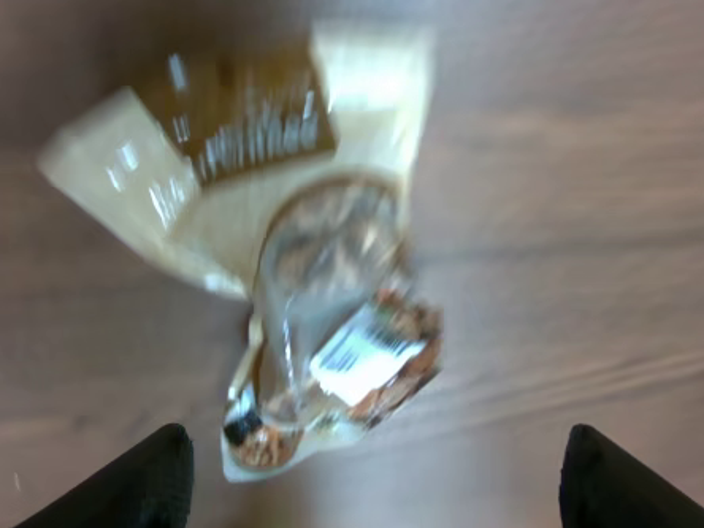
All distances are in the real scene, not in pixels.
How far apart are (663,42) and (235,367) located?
29.1 centimetres

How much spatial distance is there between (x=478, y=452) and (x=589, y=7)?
0.29 meters

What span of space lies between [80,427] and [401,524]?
0.789ft

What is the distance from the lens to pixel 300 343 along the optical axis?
248mm

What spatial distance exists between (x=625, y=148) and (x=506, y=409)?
7.24 inches

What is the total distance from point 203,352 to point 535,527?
0.30 m

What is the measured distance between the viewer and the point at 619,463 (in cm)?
7.4

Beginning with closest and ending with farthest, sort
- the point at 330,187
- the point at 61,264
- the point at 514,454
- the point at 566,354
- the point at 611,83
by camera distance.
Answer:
the point at 330,187 → the point at 611,83 → the point at 61,264 → the point at 566,354 → the point at 514,454

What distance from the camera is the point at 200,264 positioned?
26.4 cm

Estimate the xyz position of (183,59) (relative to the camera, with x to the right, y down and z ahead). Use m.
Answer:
(-0.077, -0.093, 0.239)

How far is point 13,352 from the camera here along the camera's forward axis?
30.1cm

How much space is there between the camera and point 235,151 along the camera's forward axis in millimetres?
227

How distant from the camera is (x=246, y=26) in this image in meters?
0.23

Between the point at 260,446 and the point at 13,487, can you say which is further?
the point at 13,487

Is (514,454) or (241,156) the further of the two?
(514,454)

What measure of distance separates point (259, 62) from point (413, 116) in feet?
0.23

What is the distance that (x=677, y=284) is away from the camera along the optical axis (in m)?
0.31

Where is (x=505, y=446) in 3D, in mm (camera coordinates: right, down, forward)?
(110, 131, 363)

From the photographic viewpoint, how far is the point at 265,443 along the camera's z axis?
280mm

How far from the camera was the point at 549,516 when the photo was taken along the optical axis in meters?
0.40

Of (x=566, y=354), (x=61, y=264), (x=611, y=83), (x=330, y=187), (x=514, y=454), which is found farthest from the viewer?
(x=514, y=454)

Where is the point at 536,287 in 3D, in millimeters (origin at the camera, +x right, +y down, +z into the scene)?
(111, 14, 306)

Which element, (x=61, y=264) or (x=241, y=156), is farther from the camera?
(x=61, y=264)
